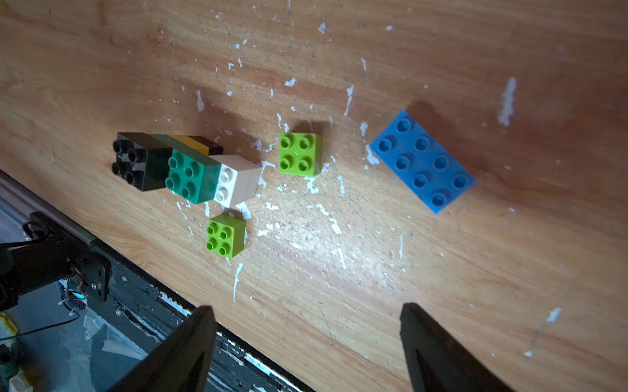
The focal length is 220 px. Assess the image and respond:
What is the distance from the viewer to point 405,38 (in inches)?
6.13

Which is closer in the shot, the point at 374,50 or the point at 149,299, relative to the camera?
the point at 374,50

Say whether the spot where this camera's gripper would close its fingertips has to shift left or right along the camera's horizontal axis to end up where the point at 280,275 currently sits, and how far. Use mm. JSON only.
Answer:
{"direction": "left", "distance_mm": 28}

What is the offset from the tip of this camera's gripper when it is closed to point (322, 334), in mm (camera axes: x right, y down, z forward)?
(15, 84, 126)

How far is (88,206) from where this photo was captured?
1.073ft

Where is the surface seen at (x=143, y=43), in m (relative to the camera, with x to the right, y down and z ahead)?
(-0.179, -0.150, 0.239)

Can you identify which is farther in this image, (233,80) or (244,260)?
(244,260)

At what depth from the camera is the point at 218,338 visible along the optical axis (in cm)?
28.0

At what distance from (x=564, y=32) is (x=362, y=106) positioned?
0.388 feet

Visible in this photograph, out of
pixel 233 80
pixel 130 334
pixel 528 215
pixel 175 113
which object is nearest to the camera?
pixel 528 215

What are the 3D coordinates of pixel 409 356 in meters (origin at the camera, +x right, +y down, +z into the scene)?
(0.043, 0.065, 0.093)

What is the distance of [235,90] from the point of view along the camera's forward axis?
0.21m

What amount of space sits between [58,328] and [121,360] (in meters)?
0.19

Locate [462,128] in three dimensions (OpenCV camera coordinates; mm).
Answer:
(109, -40, 153)

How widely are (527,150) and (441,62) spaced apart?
0.08 meters

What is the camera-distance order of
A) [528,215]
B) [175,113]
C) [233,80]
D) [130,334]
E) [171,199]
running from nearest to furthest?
[528,215] < [233,80] < [175,113] < [171,199] < [130,334]

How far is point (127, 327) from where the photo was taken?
343mm

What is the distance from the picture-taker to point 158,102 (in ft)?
0.81

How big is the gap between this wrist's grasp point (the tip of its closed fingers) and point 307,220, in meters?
0.11

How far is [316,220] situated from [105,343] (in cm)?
44.9

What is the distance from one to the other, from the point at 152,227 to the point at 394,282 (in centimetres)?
29.1

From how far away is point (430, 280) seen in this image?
17.7 cm

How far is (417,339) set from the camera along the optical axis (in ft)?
0.28

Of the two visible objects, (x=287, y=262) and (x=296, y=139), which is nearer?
(x=296, y=139)

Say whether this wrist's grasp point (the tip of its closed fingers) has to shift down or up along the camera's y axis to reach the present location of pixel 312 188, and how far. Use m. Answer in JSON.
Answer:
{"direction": "up", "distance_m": 0.053}

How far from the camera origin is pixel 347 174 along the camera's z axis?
0.19 meters

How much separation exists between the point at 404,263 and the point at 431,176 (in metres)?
0.07
